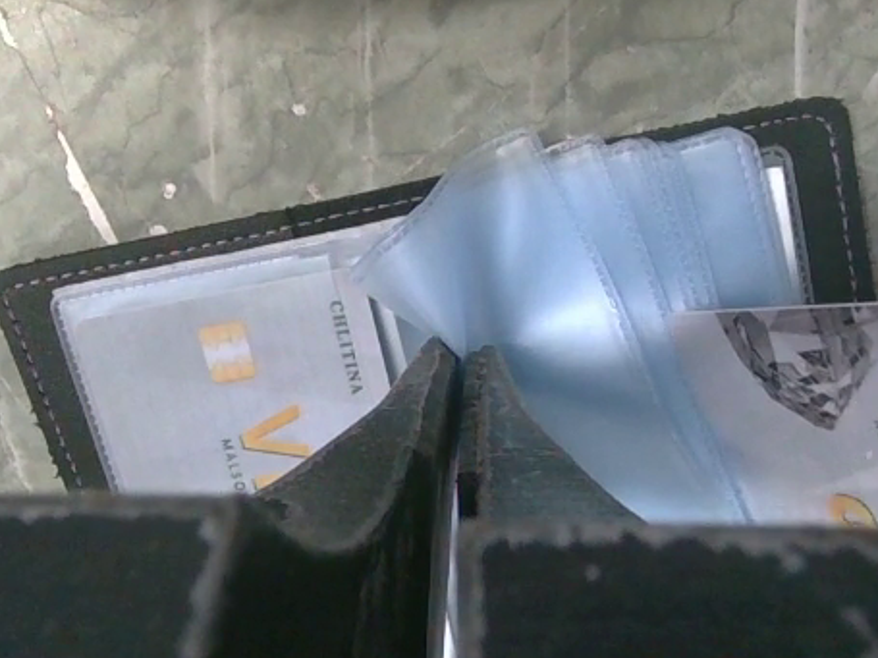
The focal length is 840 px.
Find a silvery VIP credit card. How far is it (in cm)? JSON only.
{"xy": [226, 356], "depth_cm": 15.7}
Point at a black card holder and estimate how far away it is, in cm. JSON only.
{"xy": [799, 132], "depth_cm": 14.8}
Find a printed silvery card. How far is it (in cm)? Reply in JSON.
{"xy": [867, 402], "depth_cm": 12.0}
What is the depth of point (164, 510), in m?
0.035
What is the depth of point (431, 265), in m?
0.142
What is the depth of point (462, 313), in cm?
14.5
